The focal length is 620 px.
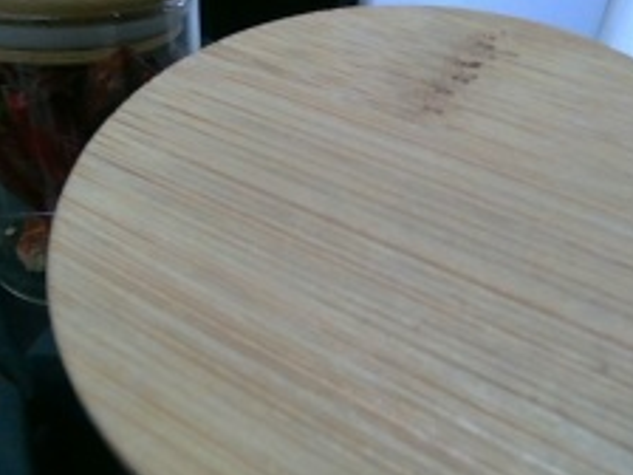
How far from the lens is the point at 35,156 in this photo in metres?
0.14

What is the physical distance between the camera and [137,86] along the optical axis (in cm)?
14.1

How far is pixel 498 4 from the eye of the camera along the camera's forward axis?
163.8cm

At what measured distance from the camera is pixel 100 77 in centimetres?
13.6
